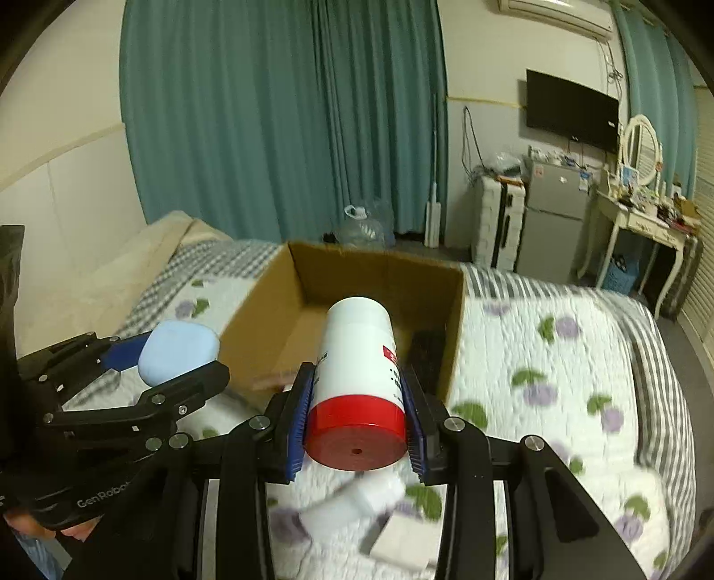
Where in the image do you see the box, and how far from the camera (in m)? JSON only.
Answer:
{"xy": [379, 272], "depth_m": 0.325}

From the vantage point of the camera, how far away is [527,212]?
4.417 feet

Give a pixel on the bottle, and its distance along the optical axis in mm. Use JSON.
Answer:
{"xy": [357, 357], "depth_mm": 104}

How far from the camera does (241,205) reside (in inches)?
56.14

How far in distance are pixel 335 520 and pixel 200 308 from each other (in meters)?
0.382

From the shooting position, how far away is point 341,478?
22.6 cm

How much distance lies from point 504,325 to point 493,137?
1.739m

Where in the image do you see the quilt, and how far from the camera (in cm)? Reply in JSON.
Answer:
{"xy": [558, 357], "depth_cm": 29.0}

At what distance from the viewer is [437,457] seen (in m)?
0.068

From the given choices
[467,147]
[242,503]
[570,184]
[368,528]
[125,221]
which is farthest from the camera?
[467,147]

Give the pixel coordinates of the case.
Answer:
(179,353)

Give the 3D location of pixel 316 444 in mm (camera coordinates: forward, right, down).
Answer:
(84, -12, 47)

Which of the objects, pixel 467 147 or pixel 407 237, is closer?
pixel 467 147

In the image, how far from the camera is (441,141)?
1584 mm

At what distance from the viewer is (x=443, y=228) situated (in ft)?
6.560

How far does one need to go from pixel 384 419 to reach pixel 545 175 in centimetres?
171.9

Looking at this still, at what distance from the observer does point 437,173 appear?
5.780 feet

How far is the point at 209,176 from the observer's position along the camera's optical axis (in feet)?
3.833

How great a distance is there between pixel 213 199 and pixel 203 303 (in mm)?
1090

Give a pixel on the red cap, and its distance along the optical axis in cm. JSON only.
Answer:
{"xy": [357, 433], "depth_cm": 7.9}

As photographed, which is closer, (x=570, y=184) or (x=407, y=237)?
(x=570, y=184)

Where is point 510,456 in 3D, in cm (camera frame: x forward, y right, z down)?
(6.4, 4.8, 4.6)
